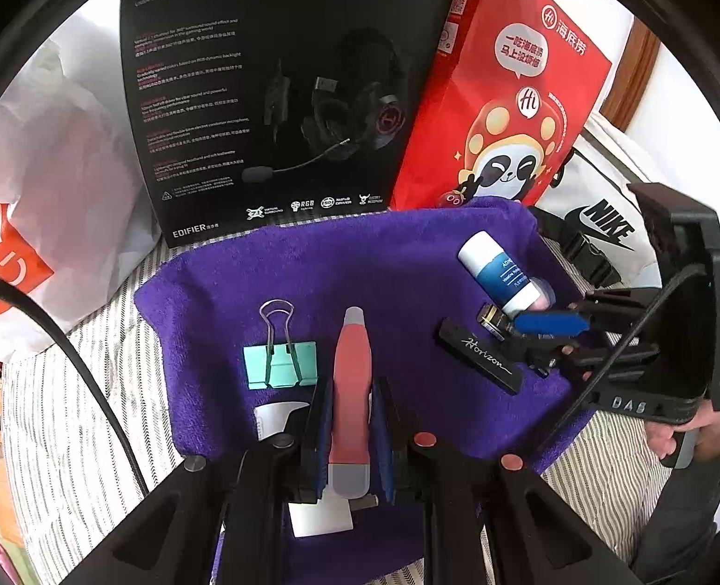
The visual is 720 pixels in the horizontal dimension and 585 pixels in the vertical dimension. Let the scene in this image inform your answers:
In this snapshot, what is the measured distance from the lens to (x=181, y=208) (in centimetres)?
17.9

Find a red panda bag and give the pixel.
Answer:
(505, 106)

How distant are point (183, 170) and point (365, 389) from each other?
0.182 m

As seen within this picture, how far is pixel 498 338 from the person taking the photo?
0.205 m

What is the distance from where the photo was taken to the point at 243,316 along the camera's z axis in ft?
0.572

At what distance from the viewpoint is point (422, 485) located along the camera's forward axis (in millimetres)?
66

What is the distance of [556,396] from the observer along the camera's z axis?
0.188 meters

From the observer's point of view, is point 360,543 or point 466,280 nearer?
point 360,543

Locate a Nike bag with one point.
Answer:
(598, 222)

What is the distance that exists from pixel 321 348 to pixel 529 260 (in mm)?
238

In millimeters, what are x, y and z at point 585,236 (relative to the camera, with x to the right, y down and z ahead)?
(304, -81, 291)

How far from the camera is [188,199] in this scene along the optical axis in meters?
0.177

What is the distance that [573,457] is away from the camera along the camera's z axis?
16.1cm

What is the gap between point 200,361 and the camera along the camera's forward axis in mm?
133

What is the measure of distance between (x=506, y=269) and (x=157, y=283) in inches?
9.93

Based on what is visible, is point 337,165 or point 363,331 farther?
point 337,165

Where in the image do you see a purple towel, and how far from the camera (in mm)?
(379,269), 222 mm

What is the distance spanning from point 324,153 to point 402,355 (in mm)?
159

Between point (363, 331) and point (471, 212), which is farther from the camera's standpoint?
point (471, 212)

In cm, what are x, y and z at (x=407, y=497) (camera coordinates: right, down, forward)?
(1.4, 5.6, 6.3)

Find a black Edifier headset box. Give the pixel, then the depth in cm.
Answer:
(272, 106), 15.1 cm

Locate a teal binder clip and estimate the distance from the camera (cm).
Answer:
[279,362], 15.2 cm

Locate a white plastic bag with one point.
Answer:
[54,176]
